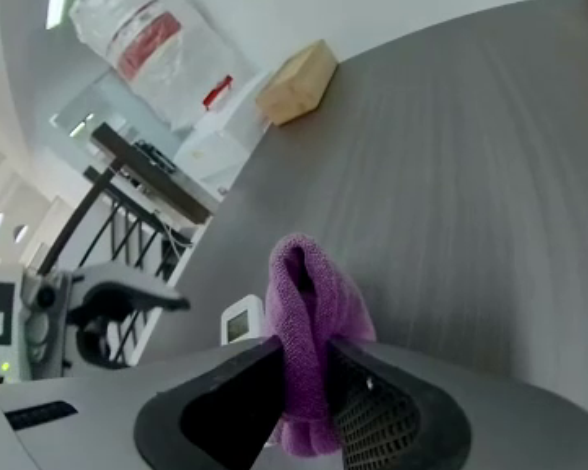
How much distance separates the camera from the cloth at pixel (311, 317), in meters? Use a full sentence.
The cloth at pixel (311, 317) lies at roughly 0.105 meters from the camera.
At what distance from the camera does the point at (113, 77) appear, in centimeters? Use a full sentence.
The distance between the lens and the point at (113, 77) is 295.1 centimeters.
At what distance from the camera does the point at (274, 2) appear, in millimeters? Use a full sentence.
The point at (274, 2) lies at roughly 443 millimeters from the camera.
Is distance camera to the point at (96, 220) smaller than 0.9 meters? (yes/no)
No.
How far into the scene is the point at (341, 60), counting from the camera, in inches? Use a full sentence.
Looking through the camera, the point at (341, 60) is about 21.3 inches away.
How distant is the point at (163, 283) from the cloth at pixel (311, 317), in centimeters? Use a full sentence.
The 3D distance between the cloth at pixel (311, 317) and the point at (163, 283) comes to 16.4 centimeters.
